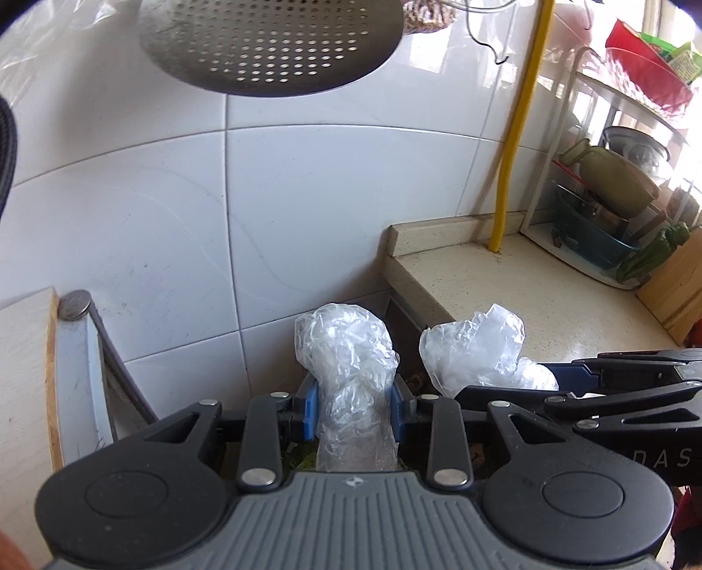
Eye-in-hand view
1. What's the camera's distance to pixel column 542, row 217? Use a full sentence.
In camera coordinates, pixel column 542, row 217 has a depth of 58.4 cm.
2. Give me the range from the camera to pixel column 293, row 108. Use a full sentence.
From where the picture was taken, pixel column 293, row 108 is about 24.6 cm away.
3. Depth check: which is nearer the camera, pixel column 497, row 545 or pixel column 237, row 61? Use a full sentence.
Weighing pixel column 497, row 545 against pixel column 237, row 61 for camera distance, the nearer is pixel column 497, row 545.
